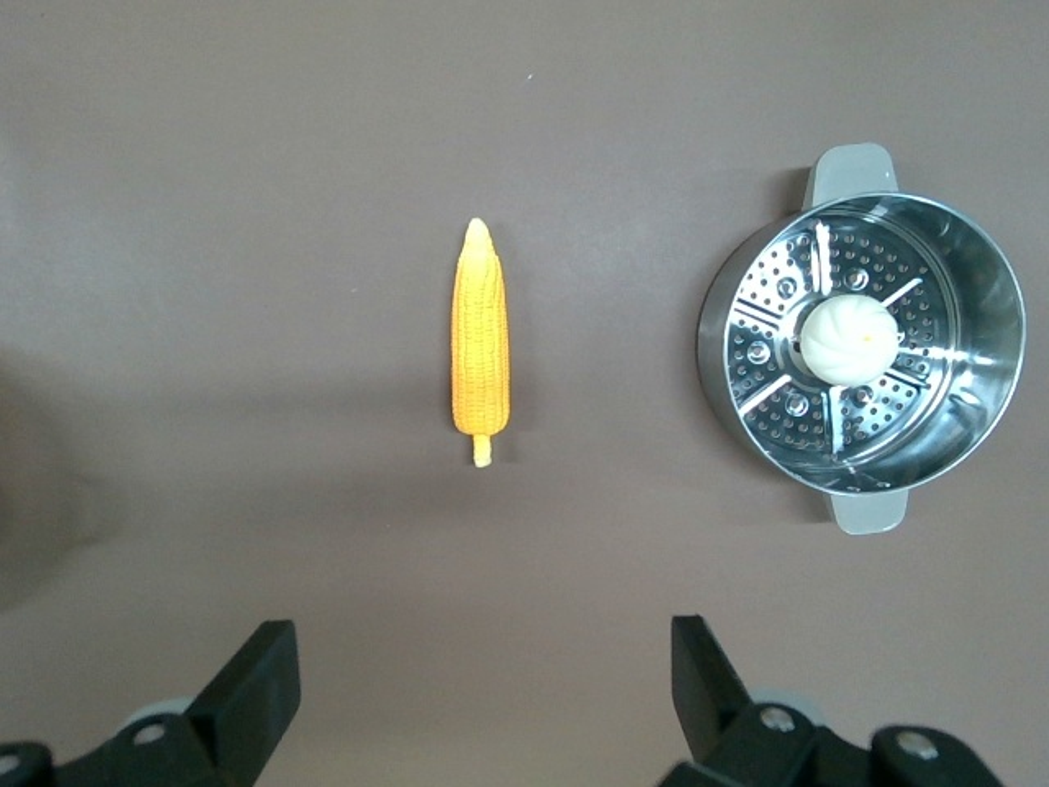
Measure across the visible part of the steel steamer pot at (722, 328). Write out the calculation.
Actual size ~ 24.6 cm
Edge pixels: (759, 453), (973, 222)
Size in pixels = sqrt((973 - 759)**2 + (453 - 222)**2) = 315 px
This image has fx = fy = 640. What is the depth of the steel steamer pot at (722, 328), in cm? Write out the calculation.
Depth = focal length * actual size / size in pixels = 640 * 24.6 / 315 = 50.0 cm
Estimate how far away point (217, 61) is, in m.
0.537
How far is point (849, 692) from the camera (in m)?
0.617
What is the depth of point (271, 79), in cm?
53.9
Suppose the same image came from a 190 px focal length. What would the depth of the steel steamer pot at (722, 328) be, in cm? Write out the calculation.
Depth = focal length * actual size / size in pixels = 190 * 24.6 / 315 = 14.8 cm
